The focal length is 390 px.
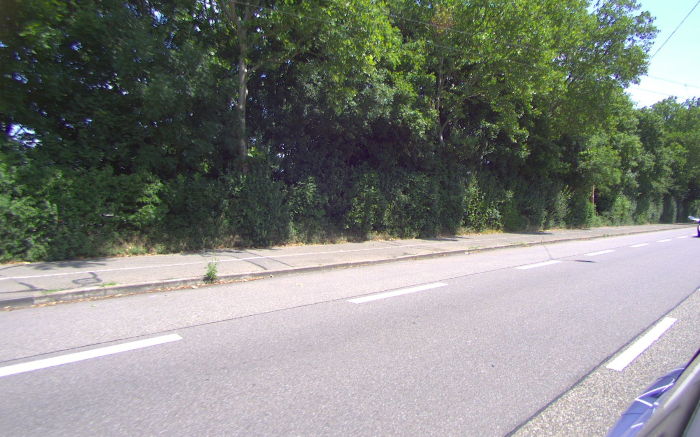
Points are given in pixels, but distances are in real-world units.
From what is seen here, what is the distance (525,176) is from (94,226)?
26.8 m

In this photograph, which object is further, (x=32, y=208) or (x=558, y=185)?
(x=558, y=185)

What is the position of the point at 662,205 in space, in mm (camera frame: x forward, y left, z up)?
(52455, -41319, 1662)

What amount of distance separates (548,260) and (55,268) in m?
13.5

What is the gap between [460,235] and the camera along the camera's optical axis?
20469mm

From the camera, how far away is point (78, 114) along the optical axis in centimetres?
990

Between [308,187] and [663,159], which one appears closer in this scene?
[308,187]

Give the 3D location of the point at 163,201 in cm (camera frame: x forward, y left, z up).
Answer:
(1114, 547, 47)

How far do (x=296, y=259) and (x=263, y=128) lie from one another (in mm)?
6624

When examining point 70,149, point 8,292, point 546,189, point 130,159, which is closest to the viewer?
point 8,292

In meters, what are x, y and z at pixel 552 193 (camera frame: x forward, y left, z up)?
(29.04, -14.94, 1.76)

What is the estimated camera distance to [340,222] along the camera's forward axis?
610 inches

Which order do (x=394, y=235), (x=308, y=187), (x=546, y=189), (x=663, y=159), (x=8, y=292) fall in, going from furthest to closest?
(x=663, y=159)
(x=546, y=189)
(x=394, y=235)
(x=308, y=187)
(x=8, y=292)

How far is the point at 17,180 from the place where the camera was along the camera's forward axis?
8885 millimetres

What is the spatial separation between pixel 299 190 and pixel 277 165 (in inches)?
47.9

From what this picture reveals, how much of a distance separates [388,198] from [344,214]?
2.67 meters

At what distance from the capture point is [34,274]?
24.9ft

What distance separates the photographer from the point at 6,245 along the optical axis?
28.3ft

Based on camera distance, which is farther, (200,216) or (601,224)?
(601,224)

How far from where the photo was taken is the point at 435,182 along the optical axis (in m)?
19.2

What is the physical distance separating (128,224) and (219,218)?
2580mm

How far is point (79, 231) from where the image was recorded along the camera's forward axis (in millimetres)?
9653

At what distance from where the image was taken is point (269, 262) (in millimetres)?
10010
